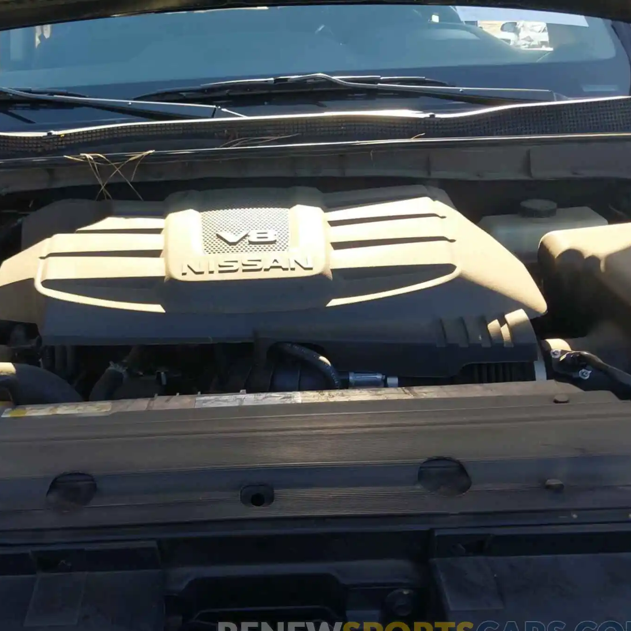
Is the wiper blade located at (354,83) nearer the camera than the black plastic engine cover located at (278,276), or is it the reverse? black plastic engine cover
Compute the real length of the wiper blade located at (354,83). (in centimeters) 66
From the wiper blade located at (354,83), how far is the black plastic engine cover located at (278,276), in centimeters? 48
